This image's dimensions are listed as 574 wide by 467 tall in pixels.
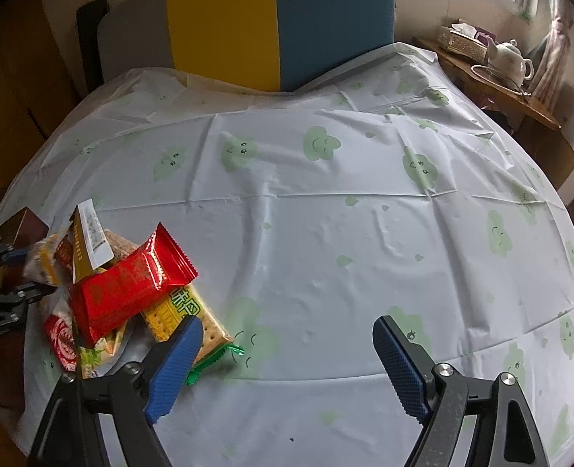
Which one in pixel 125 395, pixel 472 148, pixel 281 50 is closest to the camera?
pixel 125 395

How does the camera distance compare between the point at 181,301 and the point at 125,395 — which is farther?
the point at 181,301

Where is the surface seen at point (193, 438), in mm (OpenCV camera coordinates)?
(-70, 150, 125)

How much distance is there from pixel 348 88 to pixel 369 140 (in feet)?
1.442

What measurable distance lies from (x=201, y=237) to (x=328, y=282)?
0.123m

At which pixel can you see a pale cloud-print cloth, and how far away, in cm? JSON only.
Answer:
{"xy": [330, 229], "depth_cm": 22.2}

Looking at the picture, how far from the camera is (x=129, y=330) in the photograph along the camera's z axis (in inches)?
6.55

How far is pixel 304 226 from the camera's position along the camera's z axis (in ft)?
0.739

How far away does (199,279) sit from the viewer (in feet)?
0.658

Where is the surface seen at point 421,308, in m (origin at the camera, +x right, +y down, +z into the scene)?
(0.112, 0.060, 0.177)

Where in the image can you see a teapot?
[511, 56]

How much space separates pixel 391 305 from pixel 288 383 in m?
0.100

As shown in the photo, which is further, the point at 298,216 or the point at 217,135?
the point at 217,135

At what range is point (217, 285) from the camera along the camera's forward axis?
0.648ft

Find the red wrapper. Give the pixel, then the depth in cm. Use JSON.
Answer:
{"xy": [129, 282], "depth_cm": 16.1}

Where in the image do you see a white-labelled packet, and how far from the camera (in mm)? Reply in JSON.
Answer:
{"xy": [92, 237], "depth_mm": 181}

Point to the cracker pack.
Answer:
(207, 324)

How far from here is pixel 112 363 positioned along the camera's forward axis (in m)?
0.140

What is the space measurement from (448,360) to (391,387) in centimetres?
5.5

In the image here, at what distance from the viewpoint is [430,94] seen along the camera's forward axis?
42.9cm

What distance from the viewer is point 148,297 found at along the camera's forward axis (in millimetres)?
162

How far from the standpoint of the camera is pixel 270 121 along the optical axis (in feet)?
1.035
